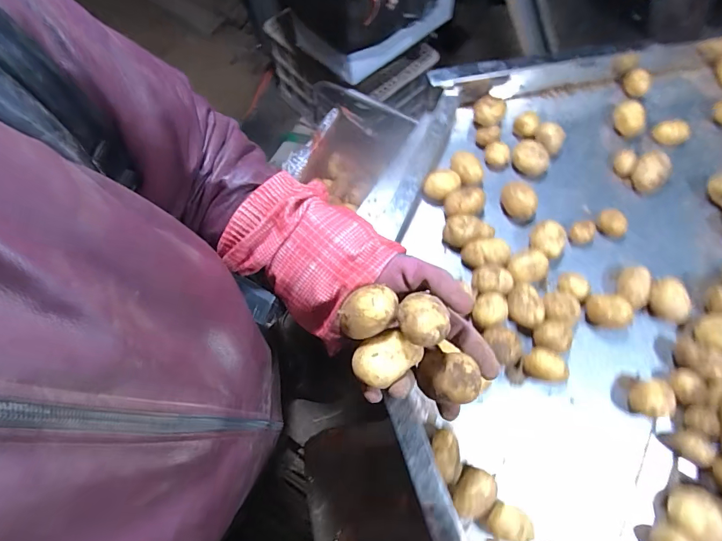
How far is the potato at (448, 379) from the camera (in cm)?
32.5
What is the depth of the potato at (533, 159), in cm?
55.9
